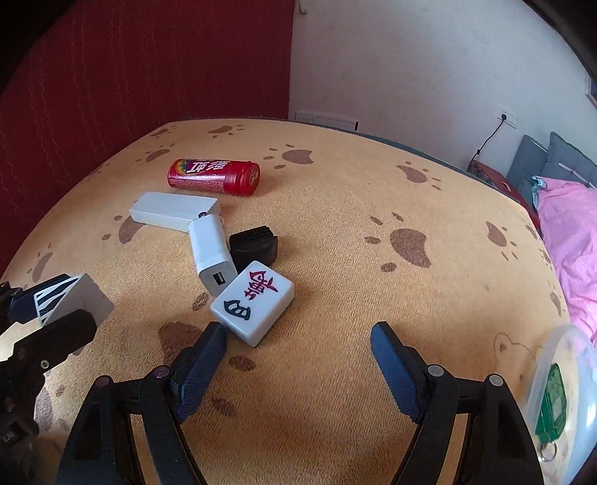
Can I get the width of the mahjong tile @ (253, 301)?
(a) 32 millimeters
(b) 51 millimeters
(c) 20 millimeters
a
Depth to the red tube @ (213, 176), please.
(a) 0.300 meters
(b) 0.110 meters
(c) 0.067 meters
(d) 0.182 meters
d
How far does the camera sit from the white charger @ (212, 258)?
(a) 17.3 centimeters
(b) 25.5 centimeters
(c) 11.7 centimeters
c
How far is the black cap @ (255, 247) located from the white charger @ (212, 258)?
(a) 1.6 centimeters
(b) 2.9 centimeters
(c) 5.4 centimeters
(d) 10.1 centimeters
b
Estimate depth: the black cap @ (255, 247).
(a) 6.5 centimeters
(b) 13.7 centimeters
b
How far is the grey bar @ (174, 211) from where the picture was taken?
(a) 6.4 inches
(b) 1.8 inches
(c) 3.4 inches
a
